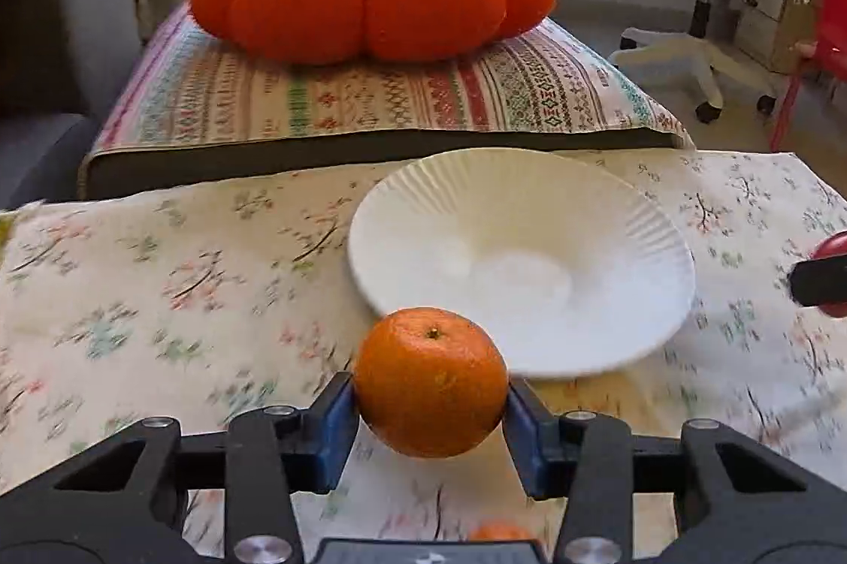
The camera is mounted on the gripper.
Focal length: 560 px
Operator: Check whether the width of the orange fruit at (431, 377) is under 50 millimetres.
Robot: yes
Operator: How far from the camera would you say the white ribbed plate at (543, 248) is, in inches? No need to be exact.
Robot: The estimated depth of the white ribbed plate at (543, 248) from the camera is 15 inches.
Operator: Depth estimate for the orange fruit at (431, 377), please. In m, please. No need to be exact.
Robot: Measured from the camera, the orange fruit at (431, 377) is 0.13 metres away.
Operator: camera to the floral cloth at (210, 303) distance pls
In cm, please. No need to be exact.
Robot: Looking through the camera, the floral cloth at (210, 303) is about 33 centimetres away.
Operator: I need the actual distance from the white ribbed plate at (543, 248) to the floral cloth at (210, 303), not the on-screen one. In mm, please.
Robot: Taking depth into account, the white ribbed plate at (543, 248) and the floral cloth at (210, 303) are 223 millimetres apart.
